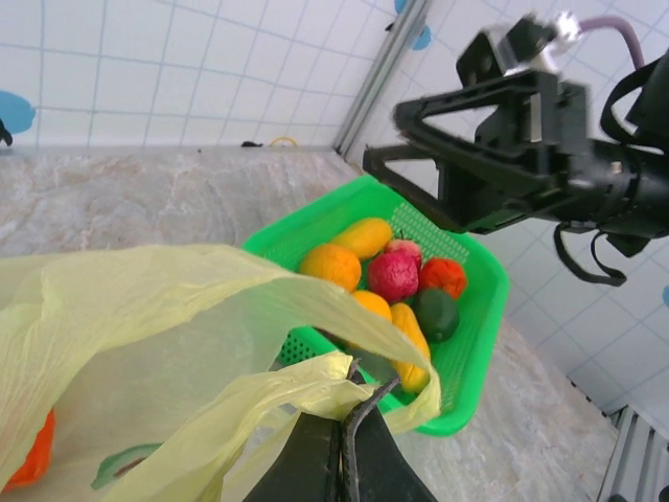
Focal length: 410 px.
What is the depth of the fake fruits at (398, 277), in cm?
55.8
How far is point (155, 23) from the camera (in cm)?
51.7
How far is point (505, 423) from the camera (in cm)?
51.3
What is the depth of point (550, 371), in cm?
63.8
